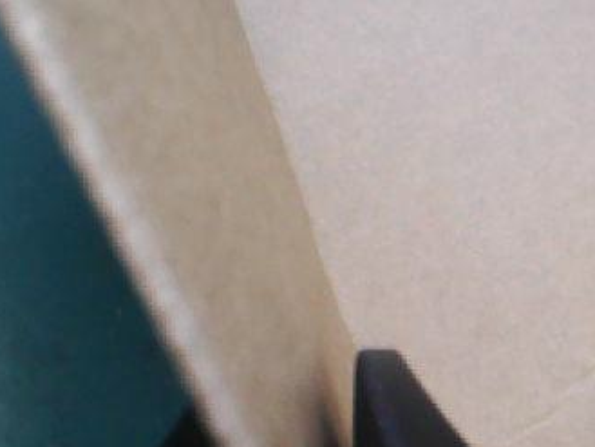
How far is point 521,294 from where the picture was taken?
181 millimetres

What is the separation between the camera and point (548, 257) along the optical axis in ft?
0.59

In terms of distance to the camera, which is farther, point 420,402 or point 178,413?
point 178,413

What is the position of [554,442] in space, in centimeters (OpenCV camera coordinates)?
(5.3, 4.5, 18.8)

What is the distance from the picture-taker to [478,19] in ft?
0.56

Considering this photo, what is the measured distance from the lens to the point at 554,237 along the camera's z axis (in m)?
0.18

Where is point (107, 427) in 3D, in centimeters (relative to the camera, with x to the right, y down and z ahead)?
(-4.0, 4.3, 19.1)

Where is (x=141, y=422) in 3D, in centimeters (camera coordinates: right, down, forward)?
(-3.3, 4.2, 19.0)

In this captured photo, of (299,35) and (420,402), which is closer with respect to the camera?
(420,402)

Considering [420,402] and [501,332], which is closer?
[420,402]

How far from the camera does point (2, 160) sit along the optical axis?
175mm

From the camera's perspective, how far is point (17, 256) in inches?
7.11

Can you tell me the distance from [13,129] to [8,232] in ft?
0.07

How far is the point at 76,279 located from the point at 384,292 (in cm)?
6.2

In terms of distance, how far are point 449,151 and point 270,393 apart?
9.2 cm

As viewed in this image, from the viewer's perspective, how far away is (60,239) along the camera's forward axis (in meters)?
0.18

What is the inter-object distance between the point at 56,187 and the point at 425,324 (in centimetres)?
7.8

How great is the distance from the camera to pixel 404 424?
0.314 ft

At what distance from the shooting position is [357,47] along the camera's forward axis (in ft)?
0.55

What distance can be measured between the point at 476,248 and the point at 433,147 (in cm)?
2.3

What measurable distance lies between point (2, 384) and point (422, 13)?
11.3 cm
